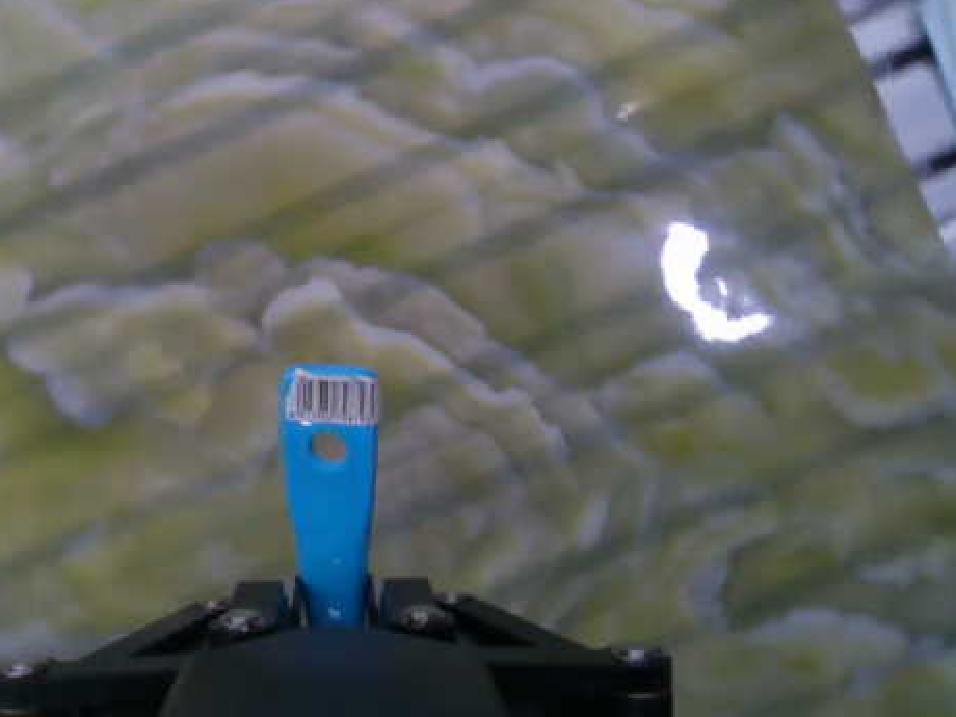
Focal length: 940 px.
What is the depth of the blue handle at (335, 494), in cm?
15.3
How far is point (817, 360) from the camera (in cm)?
34.7
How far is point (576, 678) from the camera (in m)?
0.12
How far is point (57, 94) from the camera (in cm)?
34.9
